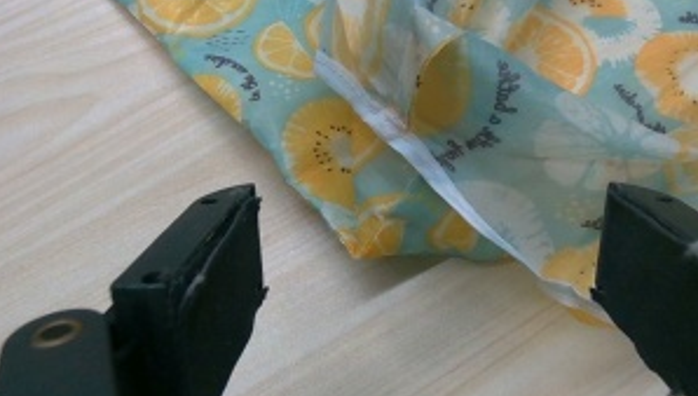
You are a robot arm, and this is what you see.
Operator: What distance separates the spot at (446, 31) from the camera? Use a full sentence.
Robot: The range from the camera to the spot at (446, 31) is 0.110 m.
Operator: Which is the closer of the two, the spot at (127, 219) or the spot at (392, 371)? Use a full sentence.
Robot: Checking the spot at (127, 219) against the spot at (392, 371), the one with less depth is the spot at (392, 371).
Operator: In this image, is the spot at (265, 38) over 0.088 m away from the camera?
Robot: Yes.
